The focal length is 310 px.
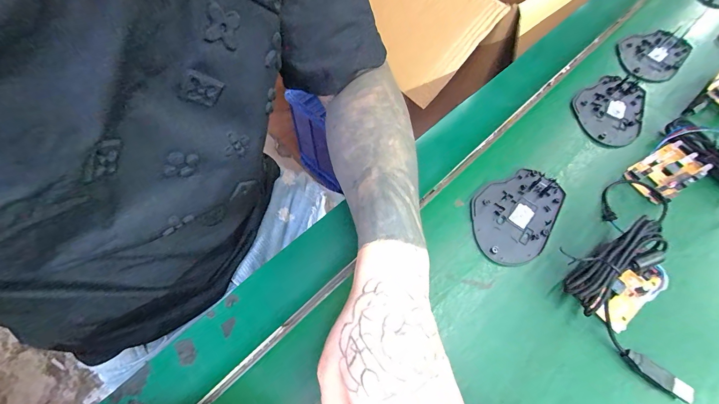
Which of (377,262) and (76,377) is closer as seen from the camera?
(377,262)

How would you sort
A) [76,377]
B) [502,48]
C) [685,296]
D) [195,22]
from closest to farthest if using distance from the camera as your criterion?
[195,22] < [685,296] < [502,48] < [76,377]

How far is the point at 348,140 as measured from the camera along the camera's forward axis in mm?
270

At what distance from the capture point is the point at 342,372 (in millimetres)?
189

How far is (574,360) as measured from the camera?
0.248m

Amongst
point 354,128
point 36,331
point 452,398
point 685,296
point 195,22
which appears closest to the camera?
point 195,22

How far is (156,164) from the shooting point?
224 millimetres

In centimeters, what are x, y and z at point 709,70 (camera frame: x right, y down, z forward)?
(45.0, -16.9, 40.3)

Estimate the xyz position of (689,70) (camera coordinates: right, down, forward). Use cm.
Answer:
(43.9, -17.4, 41.8)

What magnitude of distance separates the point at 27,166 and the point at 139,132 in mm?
61

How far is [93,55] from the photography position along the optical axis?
158mm

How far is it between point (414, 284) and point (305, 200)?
0.284 m

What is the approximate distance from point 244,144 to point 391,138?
124 mm

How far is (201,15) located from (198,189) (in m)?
0.130

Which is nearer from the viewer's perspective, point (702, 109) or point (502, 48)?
point (702, 109)

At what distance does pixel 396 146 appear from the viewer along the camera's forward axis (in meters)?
0.261

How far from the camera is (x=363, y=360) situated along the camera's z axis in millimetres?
184

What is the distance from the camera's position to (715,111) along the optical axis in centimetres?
37.5

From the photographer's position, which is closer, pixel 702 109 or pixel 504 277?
pixel 504 277

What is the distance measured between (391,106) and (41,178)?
0.238 m

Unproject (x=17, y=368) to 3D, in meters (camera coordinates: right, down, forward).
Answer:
(-0.984, 0.479, 0.903)

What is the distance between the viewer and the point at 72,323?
1.012 feet

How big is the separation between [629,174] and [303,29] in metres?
0.350
